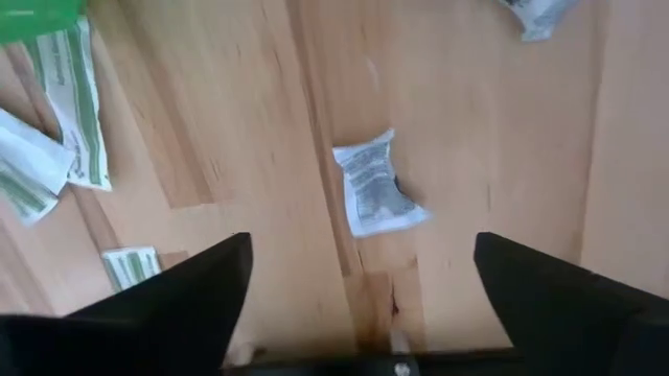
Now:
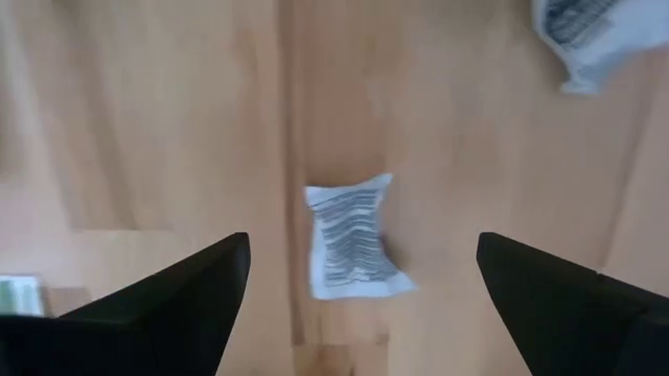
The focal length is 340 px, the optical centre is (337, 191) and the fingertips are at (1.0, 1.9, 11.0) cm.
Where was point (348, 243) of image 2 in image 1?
[372, 188]
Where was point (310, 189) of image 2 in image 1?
[336, 150]
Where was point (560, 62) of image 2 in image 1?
[516, 16]
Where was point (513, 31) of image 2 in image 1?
out of view
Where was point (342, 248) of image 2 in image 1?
[368, 192]
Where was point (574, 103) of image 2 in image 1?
[535, 50]
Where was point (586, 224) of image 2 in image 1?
[566, 146]
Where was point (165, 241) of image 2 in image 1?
[234, 208]
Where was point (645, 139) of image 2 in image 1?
[605, 67]
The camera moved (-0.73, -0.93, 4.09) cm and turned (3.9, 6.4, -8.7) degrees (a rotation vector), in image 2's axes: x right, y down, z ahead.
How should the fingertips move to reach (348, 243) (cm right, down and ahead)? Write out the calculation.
Match in image 1: (372, 188)
Lens distortion: small
Without the rotation = (372, 188) rotated by (-3.9, -6.4, 8.7) degrees = (332, 213)
Shift in y = 213 - 243 = -30 px
Pixels from centre = 213 - 191 = 22 px
Depth = (focal length * move down - pixels from centre * move ahead) / shift = (340 * (-0.93) - 22 * 4.09) / (-30) = (-316.2 - 89.98) / (-30) = -406.18 / (-30) = 13.5 cm
Right of the camera = (x - centre x) * depth / focal length = (348 - 337) * 13.5 / 340 = 0.4 cm
Down from the camera = (y - centre y) * depth / focal length = (243 - 191) * 13.5 / 340 = 2.1 cm
Offset = (right, down, depth) - fingertips = (0.4, 2.1, 13.5) - (1.0, 1.9, 11.0) = (-0.6, 0.2, 2.5) cm
Between the fingers? no
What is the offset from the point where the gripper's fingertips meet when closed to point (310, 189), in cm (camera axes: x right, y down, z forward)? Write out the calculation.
Match in image 1: (336, 150)
Lens distortion: small
Without the rotation = (336, 150) rotated by (-3.9, -6.4, 8.7) degrees = (303, 171)
Shift in y = 171 - 189 = -18 px
Pixels from centre = 171 - 191 = -20 px
Depth = (focal length * move down - pixels from centre * move ahead) / shift = (340 * (-0.93) - (-20) * 4.09) / (-18) = (-316.2 - (-81.8)) / (-18) = -234.4 / (-18) = 13.0 cm
Right of the camera = (x - centre x) * depth / focal length = (310 - 337) * 13.0 / 340 = -1.0 cm
Down from the camera = (y - centre y) * depth / focal length = (189 - 191) * 13.0 / 340 = -0.1 cm
Offset = (right, down, depth) - fingertips = (-1.0, -0.1, 13.0) - (1.0, 1.9, 11.0) = (-2.0, -2.0, 2.0) cm
Between the fingers? no
